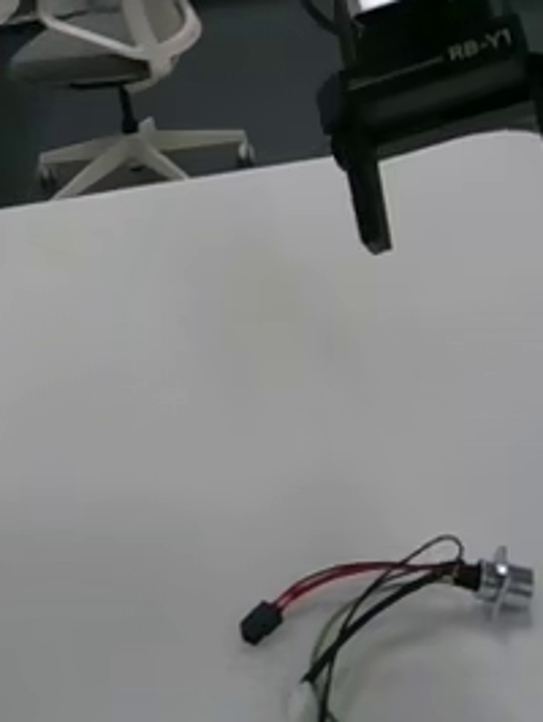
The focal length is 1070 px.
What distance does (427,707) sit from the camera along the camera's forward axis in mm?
575

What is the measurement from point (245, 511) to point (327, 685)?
164 mm

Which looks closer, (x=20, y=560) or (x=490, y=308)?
(x=20, y=560)

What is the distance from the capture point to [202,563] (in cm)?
69.2

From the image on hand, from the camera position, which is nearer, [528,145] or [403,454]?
[403,454]

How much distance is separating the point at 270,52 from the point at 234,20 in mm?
577

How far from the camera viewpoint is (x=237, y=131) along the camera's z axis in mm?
3215

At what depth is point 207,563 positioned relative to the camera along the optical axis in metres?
0.691

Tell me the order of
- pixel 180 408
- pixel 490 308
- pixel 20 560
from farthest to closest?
pixel 490 308
pixel 180 408
pixel 20 560

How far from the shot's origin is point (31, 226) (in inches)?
47.61

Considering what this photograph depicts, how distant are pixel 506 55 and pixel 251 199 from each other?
0.739 metres

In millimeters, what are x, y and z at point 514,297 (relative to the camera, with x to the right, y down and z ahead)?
(210, -56, 932)

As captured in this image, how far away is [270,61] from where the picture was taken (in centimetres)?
402.1

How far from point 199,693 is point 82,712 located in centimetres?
6.5

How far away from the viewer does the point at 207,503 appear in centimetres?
74.2

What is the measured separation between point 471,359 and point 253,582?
28.6 centimetres

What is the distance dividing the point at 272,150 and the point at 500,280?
7.795ft

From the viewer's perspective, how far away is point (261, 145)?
330.6 centimetres

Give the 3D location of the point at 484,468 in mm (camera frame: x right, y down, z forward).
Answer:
(144, 72, 737)

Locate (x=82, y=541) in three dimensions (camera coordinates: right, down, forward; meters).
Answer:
(-0.127, 0.121, 0.725)

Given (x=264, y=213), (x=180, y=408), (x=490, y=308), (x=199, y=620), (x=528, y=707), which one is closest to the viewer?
(x=528, y=707)

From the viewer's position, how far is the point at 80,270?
3.582 feet

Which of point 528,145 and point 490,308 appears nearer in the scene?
point 490,308
